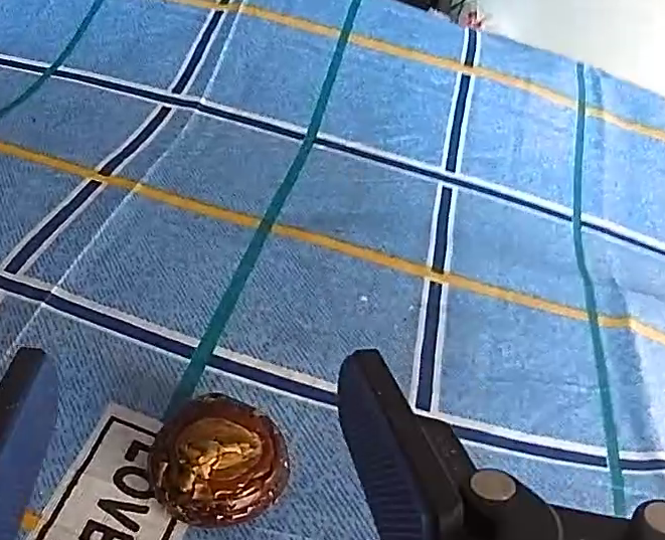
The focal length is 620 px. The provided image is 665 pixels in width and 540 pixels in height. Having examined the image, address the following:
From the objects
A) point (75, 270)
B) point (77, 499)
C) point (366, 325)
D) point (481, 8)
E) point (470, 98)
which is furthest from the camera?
point (481, 8)

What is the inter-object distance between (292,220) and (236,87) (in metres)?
0.103

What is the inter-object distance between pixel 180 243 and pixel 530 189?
0.196 meters

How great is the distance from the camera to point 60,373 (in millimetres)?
180

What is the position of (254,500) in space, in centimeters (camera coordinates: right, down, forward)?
(-1.8, 6.1, 15.4)

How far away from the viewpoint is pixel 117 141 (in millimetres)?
288

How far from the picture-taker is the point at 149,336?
0.665ft

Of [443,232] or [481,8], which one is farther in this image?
[481,8]

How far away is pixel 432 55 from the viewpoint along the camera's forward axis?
355 mm

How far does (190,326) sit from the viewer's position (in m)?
0.211

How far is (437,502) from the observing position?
0.081 m

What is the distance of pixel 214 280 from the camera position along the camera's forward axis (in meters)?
0.232

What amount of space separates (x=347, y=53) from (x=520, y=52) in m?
0.115

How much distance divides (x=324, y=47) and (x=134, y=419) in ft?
0.824

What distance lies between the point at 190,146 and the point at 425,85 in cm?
14.3

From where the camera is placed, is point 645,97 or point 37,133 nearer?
point 37,133

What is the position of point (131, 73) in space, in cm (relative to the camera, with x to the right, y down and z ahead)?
(-11.2, -11.1, 32.4)

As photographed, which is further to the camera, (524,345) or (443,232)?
(443,232)

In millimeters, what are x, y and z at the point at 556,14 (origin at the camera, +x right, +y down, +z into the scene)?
(567, -583, 1331)

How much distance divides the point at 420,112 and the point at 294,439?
217 mm

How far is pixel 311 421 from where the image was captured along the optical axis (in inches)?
7.67

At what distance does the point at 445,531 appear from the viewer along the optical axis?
77 millimetres

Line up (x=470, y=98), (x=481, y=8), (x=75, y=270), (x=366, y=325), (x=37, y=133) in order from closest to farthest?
1. (x=75, y=270)
2. (x=366, y=325)
3. (x=37, y=133)
4. (x=470, y=98)
5. (x=481, y=8)
